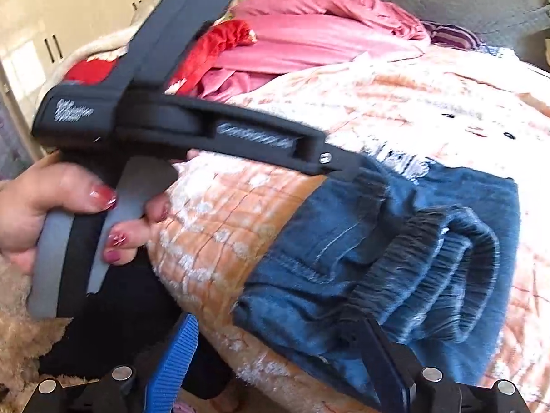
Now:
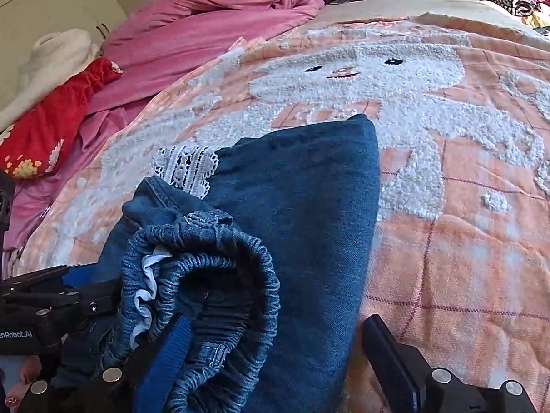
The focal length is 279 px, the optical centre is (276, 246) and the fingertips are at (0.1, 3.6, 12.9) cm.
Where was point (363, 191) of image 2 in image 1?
[517, 225]
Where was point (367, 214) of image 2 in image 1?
[518, 238]
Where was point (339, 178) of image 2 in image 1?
[506, 213]
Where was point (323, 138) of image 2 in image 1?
[496, 185]
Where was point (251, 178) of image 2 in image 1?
[448, 191]
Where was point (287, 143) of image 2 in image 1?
[473, 179]
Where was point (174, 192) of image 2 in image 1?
[396, 177]
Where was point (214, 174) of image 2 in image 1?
[422, 177]
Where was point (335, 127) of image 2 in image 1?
[500, 182]
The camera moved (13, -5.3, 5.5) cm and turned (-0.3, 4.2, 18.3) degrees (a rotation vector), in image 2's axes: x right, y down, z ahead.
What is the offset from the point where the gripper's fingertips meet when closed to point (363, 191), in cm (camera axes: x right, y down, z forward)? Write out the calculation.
Same point in image 1: (517, 225)
Lens distortion: too large to triangulate
Depth by eye ≈ 12.8 cm
Right of the camera ≈ 4.2 cm
Down from the camera ≈ -2.6 cm
Offset = (right, down, depth) - fingertips = (4.2, -2.6, 12.8) - (0.1, 3.6, 12.9) = (4.1, -6.2, -0.1) cm
Between the fingers? no
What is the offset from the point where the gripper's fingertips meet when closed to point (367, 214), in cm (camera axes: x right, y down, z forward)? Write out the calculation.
Same point in image 1: (518, 238)
Lens distortion: too large to triangulate
Depth by eye ≈ 12.5 cm
Right of the camera ≈ 4.3 cm
Down from the camera ≈ -1.5 cm
Offset = (right, down, depth) - fingertips = (4.3, -1.5, 12.5) - (0.1, 3.6, 12.9) = (4.2, -5.1, -0.4) cm
Between the fingers? no
